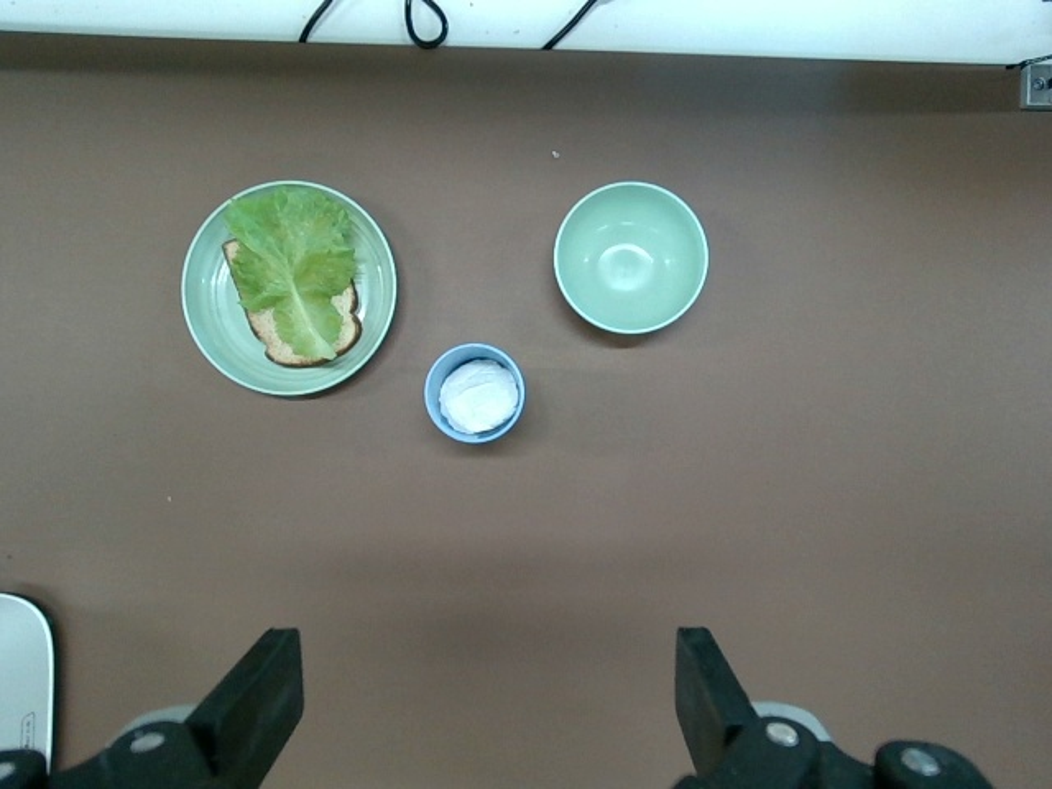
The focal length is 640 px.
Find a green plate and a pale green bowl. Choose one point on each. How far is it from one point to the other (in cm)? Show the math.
Green plate: at (217, 321), depth ≈ 59.6 cm
Pale green bowl: at (630, 242), depth ≈ 59.8 cm
Gap across the image ≈ 39.5 cm
Depth gap = 59.8 - 59.6 = 0.2 cm
Total distance = √(gap across the image² + depth gap²) = √(39.5² + 0.2²) = 39.5 cm
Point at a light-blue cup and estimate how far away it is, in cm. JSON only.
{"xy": [469, 352], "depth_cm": 53.7}
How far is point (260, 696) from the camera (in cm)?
12.8
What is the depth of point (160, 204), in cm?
61.5
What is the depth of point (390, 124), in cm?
61.7
